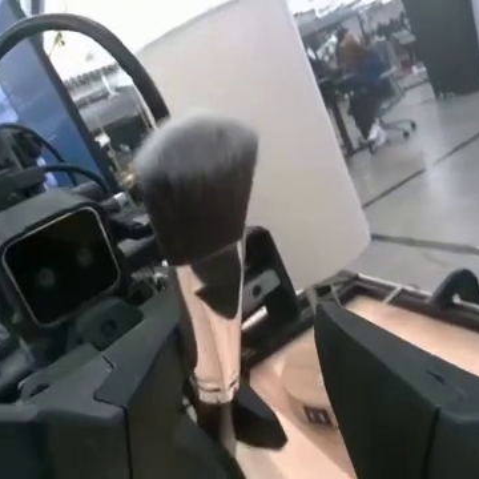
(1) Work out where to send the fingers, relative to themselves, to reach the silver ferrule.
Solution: left: 0.010 meters, up: 0.019 meters, back: 0.017 meters
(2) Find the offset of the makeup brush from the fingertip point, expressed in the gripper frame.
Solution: left: 0.016 meters, up: 0.042 meters, back: 0.021 meters
